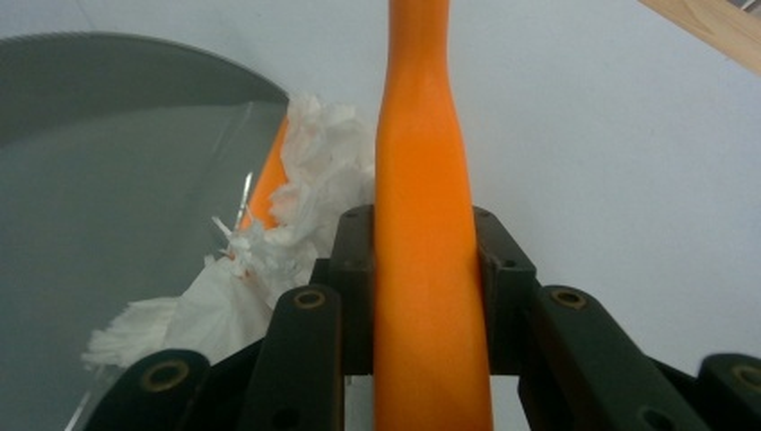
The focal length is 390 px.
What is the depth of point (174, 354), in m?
0.061
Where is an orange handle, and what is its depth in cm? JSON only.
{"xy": [431, 360], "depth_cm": 7.3}
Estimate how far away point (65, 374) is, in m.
0.136
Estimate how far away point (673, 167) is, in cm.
19.2
